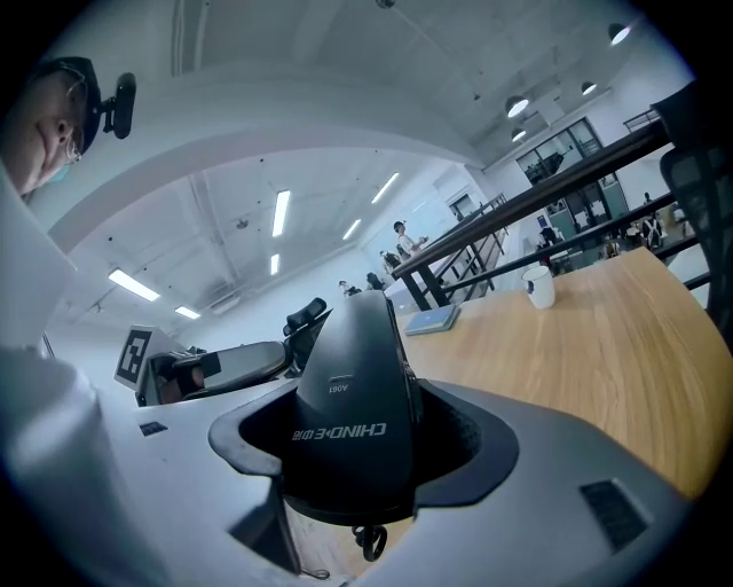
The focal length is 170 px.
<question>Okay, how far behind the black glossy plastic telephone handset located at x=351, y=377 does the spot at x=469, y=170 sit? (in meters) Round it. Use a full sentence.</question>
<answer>The spot at x=469, y=170 is more remote from the camera than the black glossy plastic telephone handset located at x=351, y=377 by 3.6 m.</answer>
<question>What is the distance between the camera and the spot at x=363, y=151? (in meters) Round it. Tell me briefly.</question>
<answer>The depth of the spot at x=363, y=151 is 3.4 m.</answer>
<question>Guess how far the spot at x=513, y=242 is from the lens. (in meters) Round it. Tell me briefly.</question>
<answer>The scene depth at the spot at x=513, y=242 is 2.6 m.</answer>
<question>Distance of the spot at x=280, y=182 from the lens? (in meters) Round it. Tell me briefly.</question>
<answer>The depth of the spot at x=280, y=182 is 2.9 m.</answer>
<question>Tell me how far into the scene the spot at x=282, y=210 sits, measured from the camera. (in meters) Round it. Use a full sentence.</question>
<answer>The camera is separated from the spot at x=282, y=210 by 2.7 m.</answer>
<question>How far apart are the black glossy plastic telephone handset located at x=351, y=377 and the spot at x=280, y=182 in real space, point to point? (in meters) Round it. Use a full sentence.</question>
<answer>The Euclidean distance from the black glossy plastic telephone handset located at x=351, y=377 to the spot at x=280, y=182 measures 4.0 m.</answer>
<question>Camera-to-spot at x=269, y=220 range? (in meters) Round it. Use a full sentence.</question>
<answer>Along the camera's viewing axis, the spot at x=269, y=220 is 3.8 m out.</answer>
